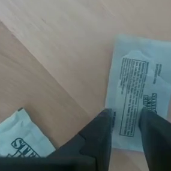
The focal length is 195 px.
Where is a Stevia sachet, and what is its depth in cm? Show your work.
Pixel: (143, 90)
Edge pixels: (128, 149), (148, 38)
Size in the image = √((148 - 128)² + (149 - 38)²) = 113 px
Physical size ≈ 6.2 cm
Depth = focal length · physical size / size in the image = 195 · 6.2 / 113 = 10.7 cm
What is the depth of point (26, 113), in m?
0.107
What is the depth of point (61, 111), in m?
0.107
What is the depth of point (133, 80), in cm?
10.4
